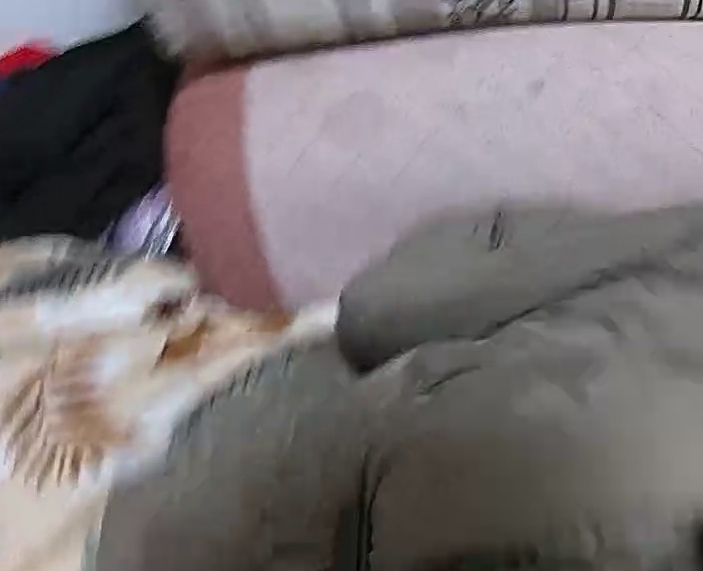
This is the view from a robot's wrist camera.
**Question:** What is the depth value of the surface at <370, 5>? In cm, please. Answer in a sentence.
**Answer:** The depth of the surface at <370, 5> is 44.0 cm.

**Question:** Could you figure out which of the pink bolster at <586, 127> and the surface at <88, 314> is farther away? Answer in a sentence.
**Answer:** Of the pink bolster at <586, 127> and the surface at <88, 314>, the one with the larger depth is the surface at <88, 314>.

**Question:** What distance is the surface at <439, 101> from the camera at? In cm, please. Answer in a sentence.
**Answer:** The surface at <439, 101> is at a depth of 45.3 cm.

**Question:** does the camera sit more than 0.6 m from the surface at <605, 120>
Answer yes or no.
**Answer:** no

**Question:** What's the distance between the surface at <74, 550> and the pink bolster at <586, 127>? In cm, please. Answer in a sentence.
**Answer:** The vector from the surface at <74, 550> to the pink bolster at <586, 127> has a length of 48.6 cm.

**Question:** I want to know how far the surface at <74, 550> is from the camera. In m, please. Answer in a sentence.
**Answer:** The distance from the camera to the surface at <74, 550> is 0.375 m.

